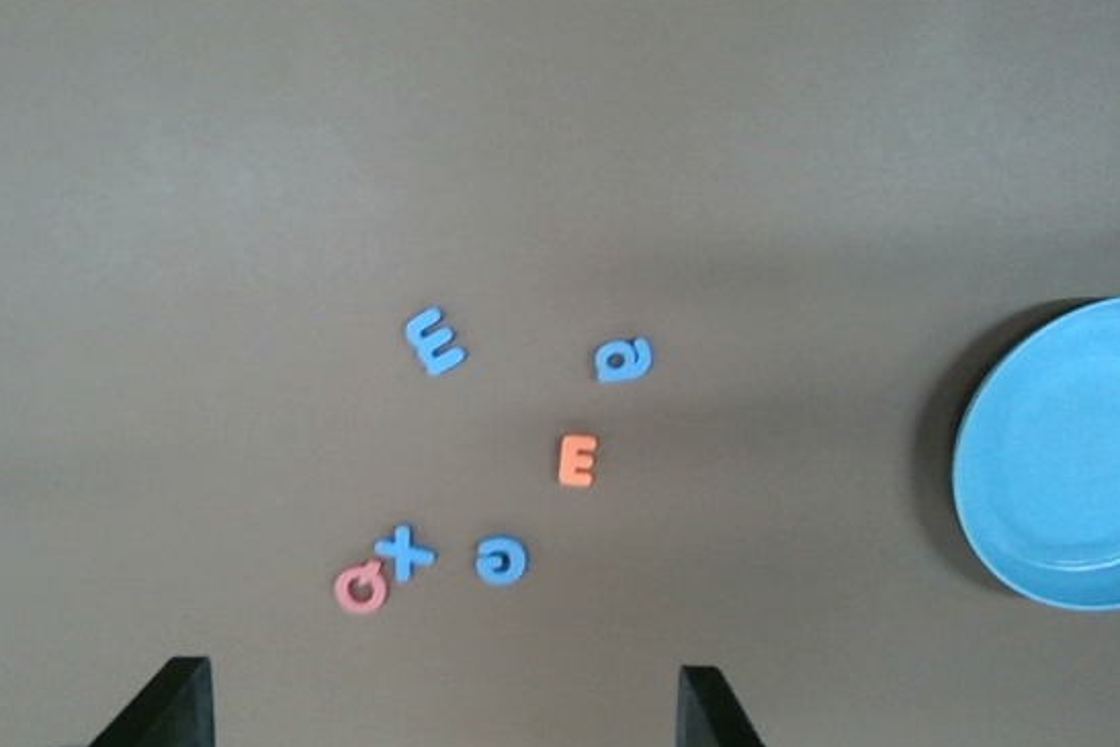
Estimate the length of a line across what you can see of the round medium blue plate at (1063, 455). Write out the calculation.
Real size ~ 17.8 cm
Edge pixels: (1047, 324), (1047, 604)
Size in pixels = 604 - 324 = 280 px
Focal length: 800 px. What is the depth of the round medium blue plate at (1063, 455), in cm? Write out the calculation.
Distance from the camera = focal length * real size / size in pixels = 800 * 17.8 / 280 = 50.9 cm
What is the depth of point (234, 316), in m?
0.484
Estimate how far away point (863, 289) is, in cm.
47.9
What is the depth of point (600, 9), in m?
0.445
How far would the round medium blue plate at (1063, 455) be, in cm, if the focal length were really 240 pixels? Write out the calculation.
Distance from the camera = focal length * real size / size in pixels = 240 * 17.8 / 280 = 15.3 cm
